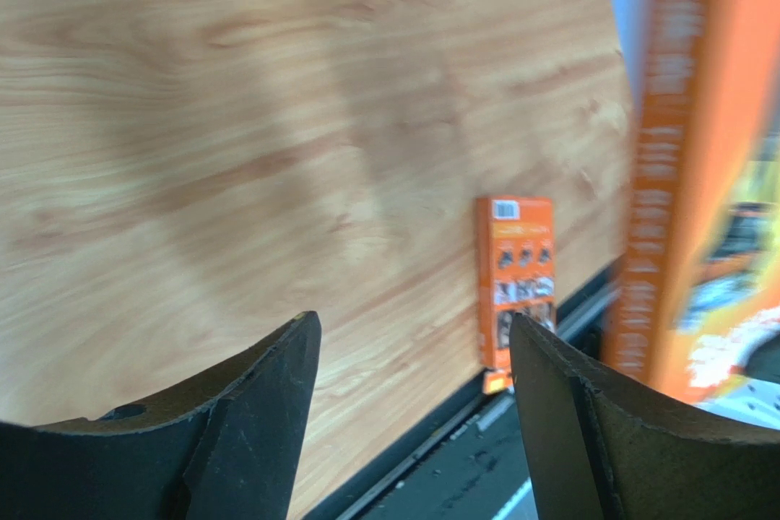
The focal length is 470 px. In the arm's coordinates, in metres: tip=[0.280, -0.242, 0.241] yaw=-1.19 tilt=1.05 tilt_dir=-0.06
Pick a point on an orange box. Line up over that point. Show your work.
Orange box: at (514, 217)
Spot straight below the gripper: (223, 296)
Error right in the image ≈ 0.280 m
Error up in the image ≈ 0.078 m
Image right, in the arm's axes = (cos(yaw), sin(yaw)) = (cos(-1.19), sin(-1.19)) = (0.372, -0.928)
Image up, in the arm's axes = (-sin(yaw), cos(yaw)) = (0.928, 0.372)
Move = error right × image right + error up × image up = 0.280 × (0.372, -0.928) + 0.078 × (0.928, 0.372) = (0.177, -0.231) m
Target = tip + move = (0.280, -0.242) + (0.177, -0.231) = (0.457, -0.473) m
Distance to move = √(0.177² + (-0.231)²) = 0.291 m
Already lined up (within 0.02 m)? 0.291 ≥ 0.02, so no
